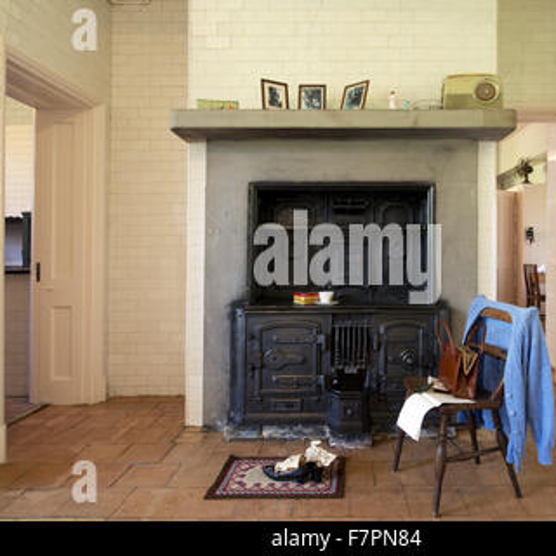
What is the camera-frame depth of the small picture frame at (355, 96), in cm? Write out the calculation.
Edges: (358, 81), (358, 109)
Actual size across the line of sight ≈ 20.2 cm
Size in pixels = 109 − 81 = 28 px
Focal length ≈ 500 px
Distance from the camera = focal length × actual size / size in pixels = 500 × 20.2 / 28 = 360.7 cm
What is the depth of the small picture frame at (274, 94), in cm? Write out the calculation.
Edges: (274, 80), (274, 109)
Actual size across the line of sight ≈ 20.9 cm
Size in pixels = 109 − 80 = 29 px
Distance from the camera = focal length × actual size / size in pixels = 500 × 20.9 / 29 = 360.3 cm
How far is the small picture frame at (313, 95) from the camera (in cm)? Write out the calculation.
Edges: (298, 97), (326, 97)
Actual size across the line of sight ≈ 20.5 cm
Size in pixels = 326 − 298 = 28 px
Distance from the camera = focal length × actual size / size in pixels = 500 × 20.5 / 28 = 366.1 cm
